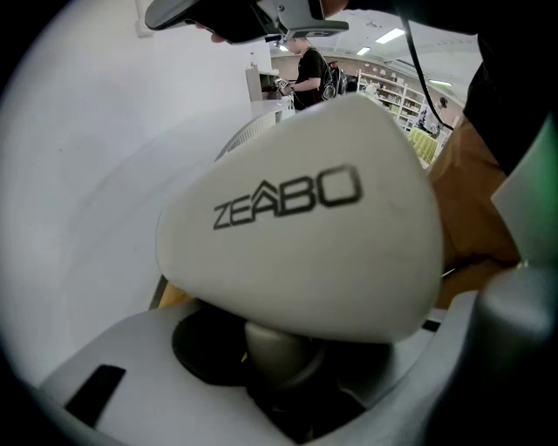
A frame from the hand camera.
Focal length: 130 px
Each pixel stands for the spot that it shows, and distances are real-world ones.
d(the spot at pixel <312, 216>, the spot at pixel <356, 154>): 24 mm
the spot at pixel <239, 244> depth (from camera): 50 mm
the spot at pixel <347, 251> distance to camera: 34 mm
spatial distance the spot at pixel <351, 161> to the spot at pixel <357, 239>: 23 mm
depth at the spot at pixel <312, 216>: 38 mm
